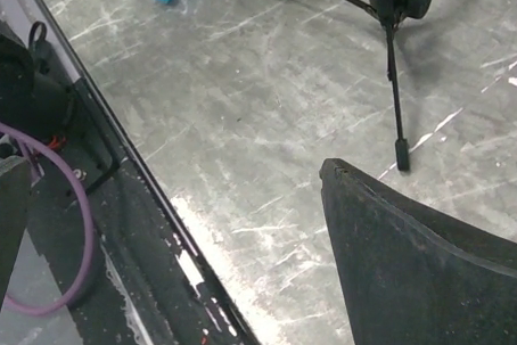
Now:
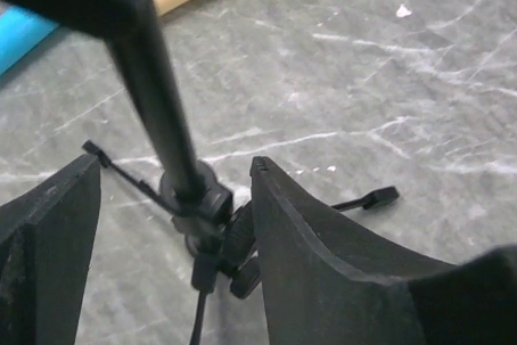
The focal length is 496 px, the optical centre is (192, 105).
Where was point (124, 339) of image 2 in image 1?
[338, 99]
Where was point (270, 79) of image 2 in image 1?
out of view
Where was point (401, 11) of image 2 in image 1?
out of view
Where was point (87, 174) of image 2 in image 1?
on the gripper
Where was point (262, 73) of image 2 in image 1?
out of view
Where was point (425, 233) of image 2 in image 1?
out of view
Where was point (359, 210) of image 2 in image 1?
out of view
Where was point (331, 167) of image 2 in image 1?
out of view
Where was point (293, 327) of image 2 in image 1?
on the gripper
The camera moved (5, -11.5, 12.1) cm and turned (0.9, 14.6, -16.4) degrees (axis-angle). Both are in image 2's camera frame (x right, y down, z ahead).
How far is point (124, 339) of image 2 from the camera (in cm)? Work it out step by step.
Same point in image 1: (338, 99)
Lens distortion: small
With the camera's turn undone = (338, 99) rotated by (-0.9, -14.6, 16.4) degrees = (204, 129)
Disparity in y = 129 − 339 = -210 px
Pixels from centre = 129 − 105 = 24 px
Depth = (focal length × move down − pixels from centre × move ahead) ÷ disparity = (496 × (-11.5) − 24 × 12.1) ÷ (-210) = (-5704 − 290.4) ÷ (-210) = -5994.4 ÷ (-210) = 28.5 cm
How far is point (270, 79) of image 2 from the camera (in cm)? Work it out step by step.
Same point in image 1: out of view, so can't triangulate
Estimated depth ≈ 35.0 cm
